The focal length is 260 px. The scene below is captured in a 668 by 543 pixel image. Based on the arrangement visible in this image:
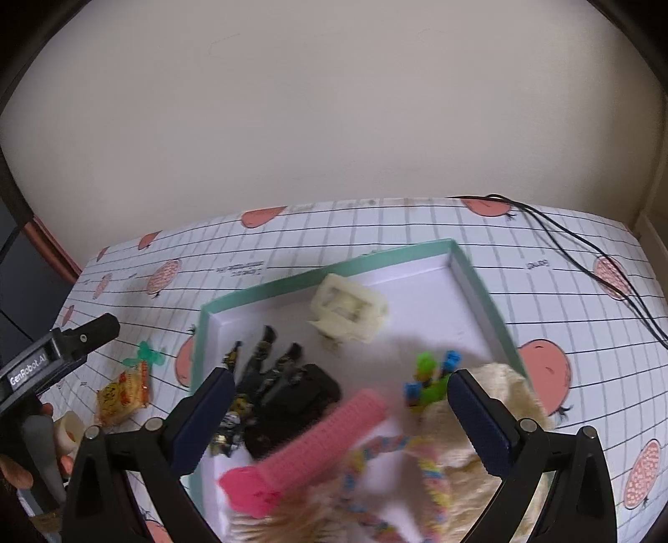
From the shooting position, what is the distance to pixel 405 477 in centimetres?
12.7

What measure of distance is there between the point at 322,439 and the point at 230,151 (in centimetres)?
37.9

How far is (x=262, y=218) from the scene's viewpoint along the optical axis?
32.6cm

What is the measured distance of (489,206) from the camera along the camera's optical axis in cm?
24.8

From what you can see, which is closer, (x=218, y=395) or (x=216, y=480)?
(x=218, y=395)

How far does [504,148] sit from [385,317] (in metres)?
0.282

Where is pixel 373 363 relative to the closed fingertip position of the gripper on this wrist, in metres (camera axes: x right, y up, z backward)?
(0.025, -0.013, -0.049)

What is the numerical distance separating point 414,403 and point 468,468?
0.050m

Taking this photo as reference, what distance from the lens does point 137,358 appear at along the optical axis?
221 millimetres

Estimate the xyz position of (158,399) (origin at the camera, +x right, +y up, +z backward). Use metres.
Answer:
(-0.183, -0.107, -0.198)

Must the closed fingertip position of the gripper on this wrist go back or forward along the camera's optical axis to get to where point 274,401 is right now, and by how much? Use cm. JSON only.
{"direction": "forward", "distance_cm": 2.3}

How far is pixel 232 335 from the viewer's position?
0.219 meters

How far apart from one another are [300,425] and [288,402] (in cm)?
1.6

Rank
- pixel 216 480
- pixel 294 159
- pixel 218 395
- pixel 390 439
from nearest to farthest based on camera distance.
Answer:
pixel 218 395 < pixel 390 439 < pixel 216 480 < pixel 294 159

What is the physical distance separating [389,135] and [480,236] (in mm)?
169

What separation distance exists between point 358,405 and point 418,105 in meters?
0.316

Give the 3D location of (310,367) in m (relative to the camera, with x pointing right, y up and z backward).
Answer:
(-0.018, -0.047, -0.161)

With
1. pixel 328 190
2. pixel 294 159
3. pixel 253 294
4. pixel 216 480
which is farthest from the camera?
pixel 328 190

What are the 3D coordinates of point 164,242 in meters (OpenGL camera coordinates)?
(-0.309, 0.094, -0.377)

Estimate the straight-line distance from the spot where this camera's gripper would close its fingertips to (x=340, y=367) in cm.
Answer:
5.5

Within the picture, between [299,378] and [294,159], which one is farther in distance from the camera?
[294,159]

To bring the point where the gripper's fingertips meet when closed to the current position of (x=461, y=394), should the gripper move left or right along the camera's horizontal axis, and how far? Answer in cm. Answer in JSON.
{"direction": "right", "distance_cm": 4.7}

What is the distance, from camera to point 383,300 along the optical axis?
17.1cm

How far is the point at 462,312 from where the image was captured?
0.185 metres

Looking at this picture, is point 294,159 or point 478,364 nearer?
point 478,364

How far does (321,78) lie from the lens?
224 mm

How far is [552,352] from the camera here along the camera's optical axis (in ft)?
0.479
